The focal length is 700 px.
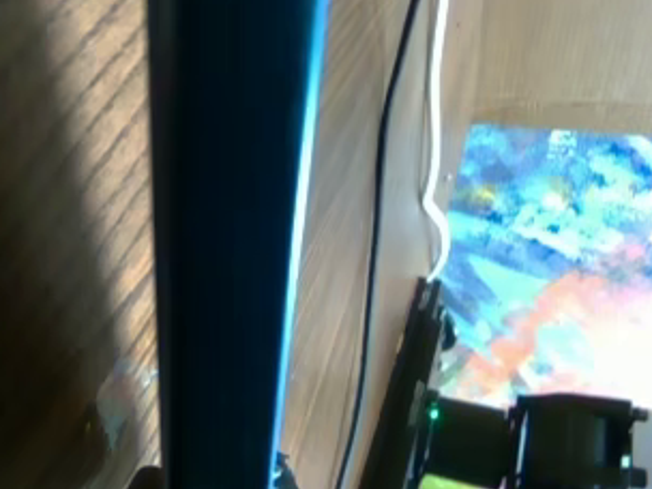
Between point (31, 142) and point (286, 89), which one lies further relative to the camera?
point (31, 142)

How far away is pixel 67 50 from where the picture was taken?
4.36 inches

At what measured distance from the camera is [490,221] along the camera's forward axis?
1.122 meters

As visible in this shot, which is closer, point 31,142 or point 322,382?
point 31,142

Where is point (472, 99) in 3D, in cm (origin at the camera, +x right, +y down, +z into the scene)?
(18.1, -18.5, 95.2)

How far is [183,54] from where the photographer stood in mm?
41

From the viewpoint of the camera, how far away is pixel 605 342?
48.04 inches

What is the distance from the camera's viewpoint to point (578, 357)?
125.2 centimetres

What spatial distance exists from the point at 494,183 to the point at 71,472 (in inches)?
39.46

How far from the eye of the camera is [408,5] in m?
0.410

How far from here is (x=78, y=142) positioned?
0.117 m

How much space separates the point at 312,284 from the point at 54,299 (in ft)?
0.598

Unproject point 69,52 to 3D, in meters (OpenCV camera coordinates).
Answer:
(-0.043, -0.032, 0.111)

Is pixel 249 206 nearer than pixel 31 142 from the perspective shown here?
Yes

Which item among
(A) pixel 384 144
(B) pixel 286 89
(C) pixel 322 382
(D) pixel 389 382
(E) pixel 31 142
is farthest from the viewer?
(D) pixel 389 382

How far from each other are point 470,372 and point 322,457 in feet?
3.281

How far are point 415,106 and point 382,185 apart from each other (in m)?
0.114

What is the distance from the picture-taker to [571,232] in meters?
1.102

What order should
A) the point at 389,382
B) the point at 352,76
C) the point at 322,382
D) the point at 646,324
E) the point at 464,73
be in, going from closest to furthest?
1. the point at 352,76
2. the point at 322,382
3. the point at 389,382
4. the point at 464,73
5. the point at 646,324

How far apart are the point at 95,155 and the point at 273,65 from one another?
9.0 centimetres

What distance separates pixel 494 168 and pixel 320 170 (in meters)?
0.826

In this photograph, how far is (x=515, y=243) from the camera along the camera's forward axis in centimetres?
113.8

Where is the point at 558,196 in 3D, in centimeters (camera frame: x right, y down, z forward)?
(31.9, -6.8, 107.0)
